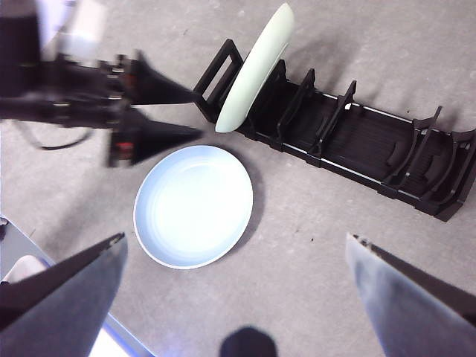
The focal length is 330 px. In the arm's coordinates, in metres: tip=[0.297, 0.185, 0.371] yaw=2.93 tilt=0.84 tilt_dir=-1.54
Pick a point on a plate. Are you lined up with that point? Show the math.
Plate: at (194, 204)
Spot straight below the gripper: (308, 309)
Offset right in the picture ≈ -0.172 m
Offset up in the picture ≈ 0.158 m
Picture right, in the arm's axes = (cos(yaw), sin(yaw)) = (cos(2.93), sin(2.93)) = (-0.978, 0.210)
Picture up, in the arm's axes = (-sin(yaw), cos(yaw)) = (-0.210, -0.978)
Move = offset right * picture right + offset up * picture up = -0.172 * (-0.978, 0.210) + 0.158 * (-0.210, -0.978) = (0.135, -0.191) m
Target = tip + move = (0.297, 0.185) + (0.135, -0.191) = (0.432, -0.006) m
Distance to move = sqrt(0.135^2 + (-0.191)^2) = 0.234 m
Lined up (within 0.02 m)? 0.234 >= 0.02, so no
